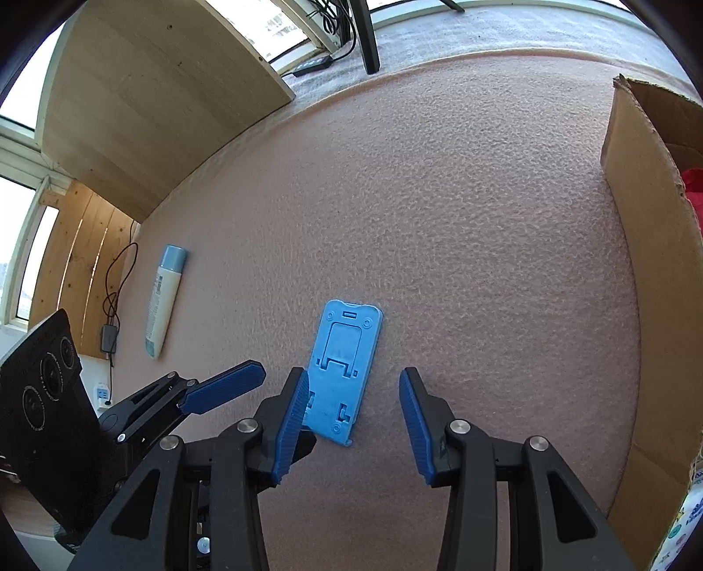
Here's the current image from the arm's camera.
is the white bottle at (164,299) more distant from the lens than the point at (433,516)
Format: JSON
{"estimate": true}

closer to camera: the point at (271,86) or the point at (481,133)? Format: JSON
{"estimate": "point at (481,133)"}

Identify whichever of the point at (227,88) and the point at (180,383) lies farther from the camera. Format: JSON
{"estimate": "point at (227,88)"}

